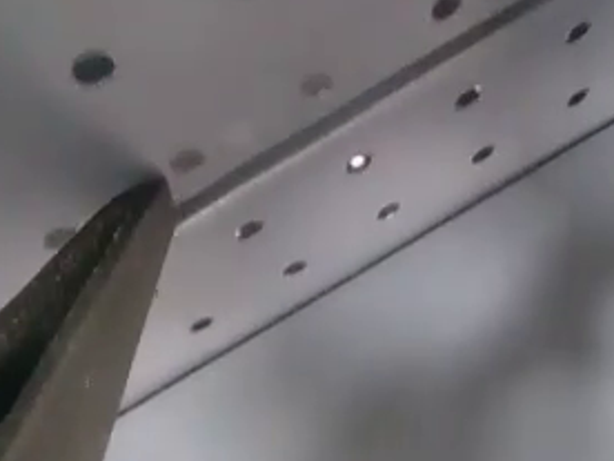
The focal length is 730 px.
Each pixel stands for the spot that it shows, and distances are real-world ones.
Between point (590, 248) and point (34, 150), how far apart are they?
11.5 centimetres

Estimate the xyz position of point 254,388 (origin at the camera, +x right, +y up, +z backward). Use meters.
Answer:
(-0.012, -0.037, -0.171)

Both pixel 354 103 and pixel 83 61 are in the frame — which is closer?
pixel 83 61

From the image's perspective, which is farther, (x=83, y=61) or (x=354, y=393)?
(x=354, y=393)

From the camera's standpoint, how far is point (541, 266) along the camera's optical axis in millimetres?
159

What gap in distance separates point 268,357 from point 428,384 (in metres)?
0.038

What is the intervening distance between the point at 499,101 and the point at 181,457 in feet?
0.350

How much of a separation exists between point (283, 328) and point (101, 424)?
7.9 cm

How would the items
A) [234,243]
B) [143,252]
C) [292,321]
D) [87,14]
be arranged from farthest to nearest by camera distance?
[292,321]
[234,243]
[143,252]
[87,14]

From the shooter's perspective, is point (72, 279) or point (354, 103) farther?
point (354, 103)

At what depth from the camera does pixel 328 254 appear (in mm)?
160

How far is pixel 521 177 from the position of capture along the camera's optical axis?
16.6cm

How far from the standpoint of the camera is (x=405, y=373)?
0.162 metres

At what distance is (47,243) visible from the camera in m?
0.120

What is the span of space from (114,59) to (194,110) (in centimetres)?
1.6

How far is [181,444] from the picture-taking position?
6.79 inches

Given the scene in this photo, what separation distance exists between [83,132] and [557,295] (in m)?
0.105

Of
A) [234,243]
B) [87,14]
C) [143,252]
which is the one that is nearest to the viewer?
[87,14]

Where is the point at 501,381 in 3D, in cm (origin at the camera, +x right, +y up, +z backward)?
(4.3, -3.3, -15.6)

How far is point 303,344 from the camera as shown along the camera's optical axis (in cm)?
17.1

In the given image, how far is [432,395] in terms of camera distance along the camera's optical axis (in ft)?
0.521

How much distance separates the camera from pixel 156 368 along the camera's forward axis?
0.170 m

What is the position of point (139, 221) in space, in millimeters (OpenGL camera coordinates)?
(-24, 1, -110)
